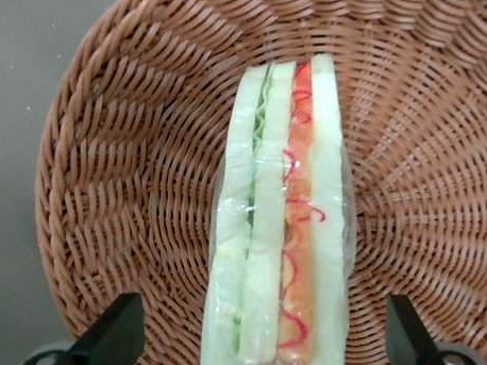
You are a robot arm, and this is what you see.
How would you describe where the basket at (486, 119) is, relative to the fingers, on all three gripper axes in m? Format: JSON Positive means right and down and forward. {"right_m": 0.114, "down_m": -0.068, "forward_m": 0.071}
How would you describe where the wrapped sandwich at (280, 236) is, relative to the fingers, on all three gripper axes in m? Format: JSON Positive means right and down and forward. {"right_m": 0.005, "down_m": -0.029, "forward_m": -0.009}
